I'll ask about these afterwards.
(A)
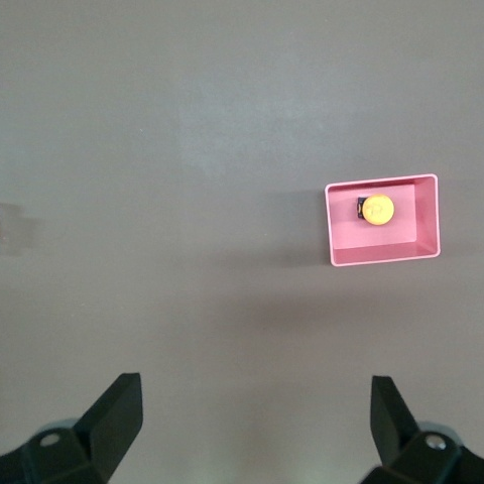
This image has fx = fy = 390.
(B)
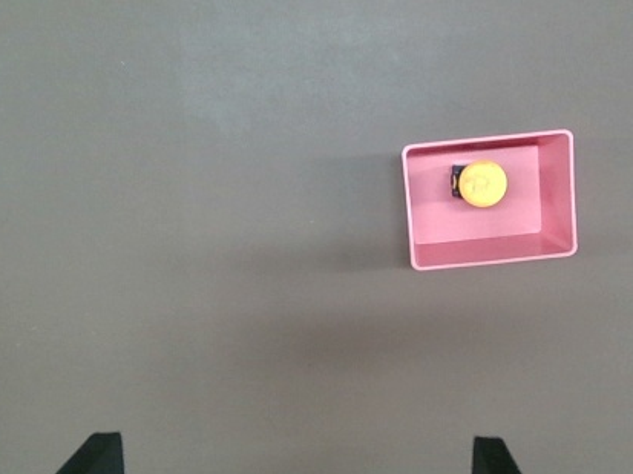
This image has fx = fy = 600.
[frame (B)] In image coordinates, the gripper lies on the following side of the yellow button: left.
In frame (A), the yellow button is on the right.
